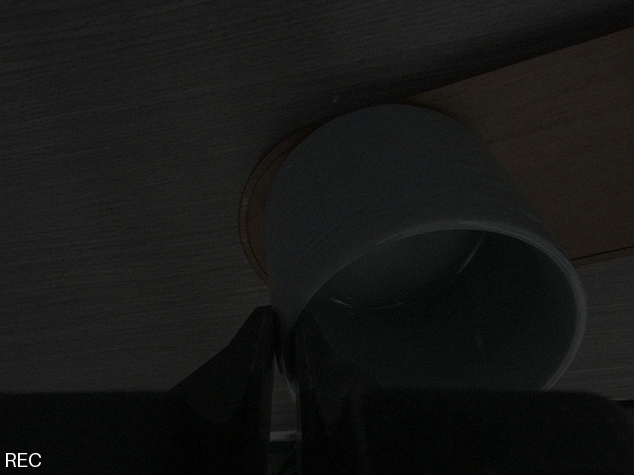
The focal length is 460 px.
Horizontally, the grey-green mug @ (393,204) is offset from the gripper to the right.
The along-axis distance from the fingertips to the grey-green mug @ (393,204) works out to 0.6 centimetres.
